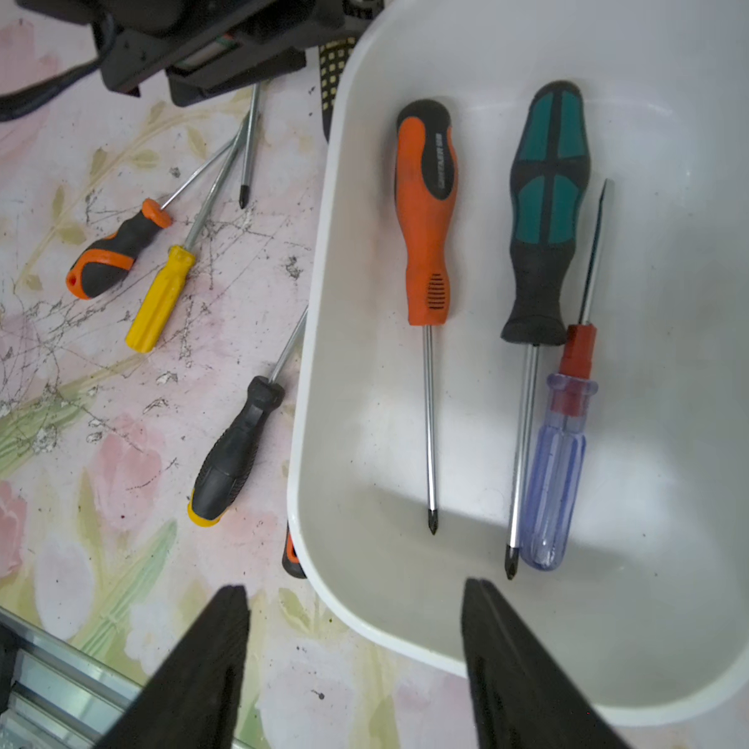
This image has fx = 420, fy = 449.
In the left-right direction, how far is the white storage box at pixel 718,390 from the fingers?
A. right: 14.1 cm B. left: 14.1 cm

A. right: 14.1 cm

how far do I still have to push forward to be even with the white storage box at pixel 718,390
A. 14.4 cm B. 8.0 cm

B. 8.0 cm

